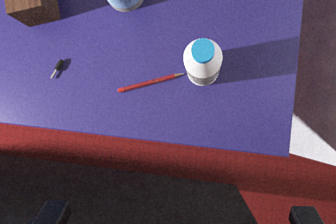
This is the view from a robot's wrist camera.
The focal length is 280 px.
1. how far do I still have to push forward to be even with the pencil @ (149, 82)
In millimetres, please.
approx. 354 mm
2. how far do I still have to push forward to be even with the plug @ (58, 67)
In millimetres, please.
approx. 376 mm
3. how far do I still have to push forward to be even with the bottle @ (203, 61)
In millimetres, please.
approx. 249 mm
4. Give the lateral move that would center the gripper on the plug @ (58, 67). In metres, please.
0.219 m left
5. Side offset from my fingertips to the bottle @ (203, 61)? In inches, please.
1.0 in right
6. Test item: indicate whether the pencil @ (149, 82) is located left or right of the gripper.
left
